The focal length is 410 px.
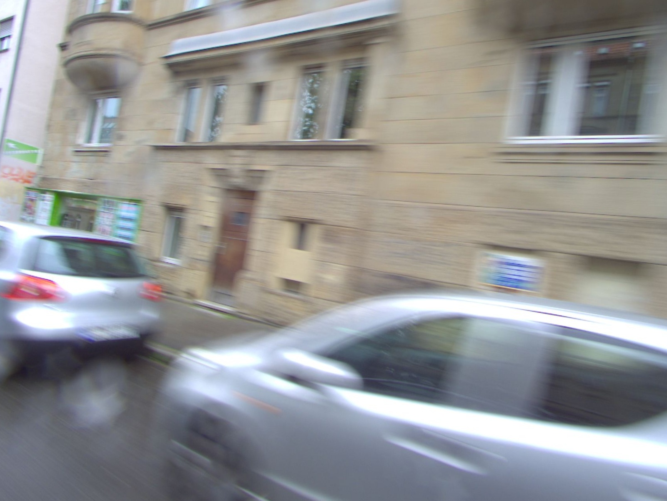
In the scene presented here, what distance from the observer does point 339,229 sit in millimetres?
7090

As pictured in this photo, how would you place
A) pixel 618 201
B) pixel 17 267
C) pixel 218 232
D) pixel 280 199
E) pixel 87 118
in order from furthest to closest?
pixel 87 118 > pixel 218 232 > pixel 280 199 > pixel 618 201 > pixel 17 267

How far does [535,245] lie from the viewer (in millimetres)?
5560

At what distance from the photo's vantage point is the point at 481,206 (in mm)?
6047

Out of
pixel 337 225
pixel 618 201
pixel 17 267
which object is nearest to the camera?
pixel 17 267

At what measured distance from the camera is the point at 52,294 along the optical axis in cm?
388

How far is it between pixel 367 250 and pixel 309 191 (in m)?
1.56

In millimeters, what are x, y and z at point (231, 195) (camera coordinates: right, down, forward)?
(-2199, -1138, 8933)

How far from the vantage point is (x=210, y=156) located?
9023mm

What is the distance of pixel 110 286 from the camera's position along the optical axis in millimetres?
4268

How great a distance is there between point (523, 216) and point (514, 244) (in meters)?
0.38

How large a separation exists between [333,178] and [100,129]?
8644 mm

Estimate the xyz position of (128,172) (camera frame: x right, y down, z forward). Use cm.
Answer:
(-532, -194, 1083)

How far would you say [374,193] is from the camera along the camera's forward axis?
701 cm

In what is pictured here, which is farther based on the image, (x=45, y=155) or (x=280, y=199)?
(x=45, y=155)

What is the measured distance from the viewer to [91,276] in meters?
4.17

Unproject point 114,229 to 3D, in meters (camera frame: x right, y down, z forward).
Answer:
(-5.54, -0.51, 10.54)

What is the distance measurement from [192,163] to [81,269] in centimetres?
557

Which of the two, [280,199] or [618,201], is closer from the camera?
[618,201]

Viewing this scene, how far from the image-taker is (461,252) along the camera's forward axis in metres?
6.07

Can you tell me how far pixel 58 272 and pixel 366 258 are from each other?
14.2 feet

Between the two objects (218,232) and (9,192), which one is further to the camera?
(9,192)

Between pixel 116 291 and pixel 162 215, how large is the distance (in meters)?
5.82
